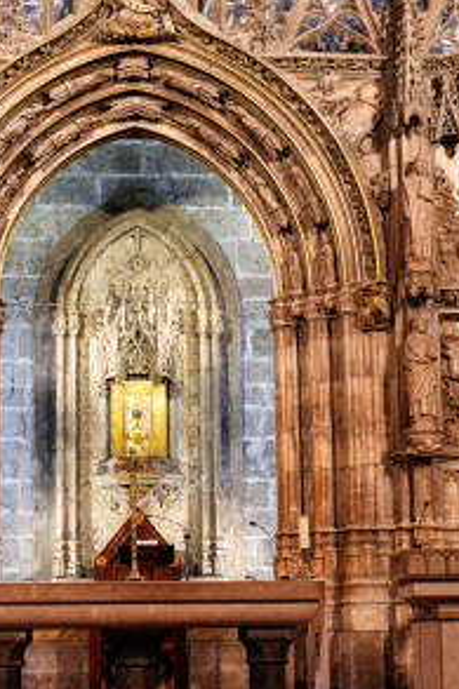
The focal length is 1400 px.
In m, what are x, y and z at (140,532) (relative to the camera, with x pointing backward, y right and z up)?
(-13.98, -0.89, -1.88)

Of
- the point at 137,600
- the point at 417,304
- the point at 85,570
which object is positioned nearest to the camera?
the point at 137,600

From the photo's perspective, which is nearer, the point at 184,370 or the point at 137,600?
the point at 137,600

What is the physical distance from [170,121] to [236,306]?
3.35m

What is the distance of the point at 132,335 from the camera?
16.7 meters

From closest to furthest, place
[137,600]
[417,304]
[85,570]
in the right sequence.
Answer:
[137,600] < [417,304] < [85,570]

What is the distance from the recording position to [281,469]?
44.6 ft

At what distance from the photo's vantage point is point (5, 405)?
1621cm

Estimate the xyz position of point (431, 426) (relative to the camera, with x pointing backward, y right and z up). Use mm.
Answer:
(-12514, 1776, -725)

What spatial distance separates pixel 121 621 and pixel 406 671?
287cm

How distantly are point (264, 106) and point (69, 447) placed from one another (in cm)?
493

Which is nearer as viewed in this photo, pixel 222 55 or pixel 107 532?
pixel 222 55

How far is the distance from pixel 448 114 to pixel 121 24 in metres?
3.22

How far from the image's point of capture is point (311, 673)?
36.4 feet

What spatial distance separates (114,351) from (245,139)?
12.5ft

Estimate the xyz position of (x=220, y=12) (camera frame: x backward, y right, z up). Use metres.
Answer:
(-13.61, -0.09, 3.21)

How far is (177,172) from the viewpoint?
1699 cm

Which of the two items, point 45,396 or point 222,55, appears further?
point 45,396

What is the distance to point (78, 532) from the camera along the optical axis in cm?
1604

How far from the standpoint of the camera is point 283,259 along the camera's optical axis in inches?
543

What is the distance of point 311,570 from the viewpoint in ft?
42.6

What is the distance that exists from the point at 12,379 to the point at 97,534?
207cm

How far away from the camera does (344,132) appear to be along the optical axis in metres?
13.5
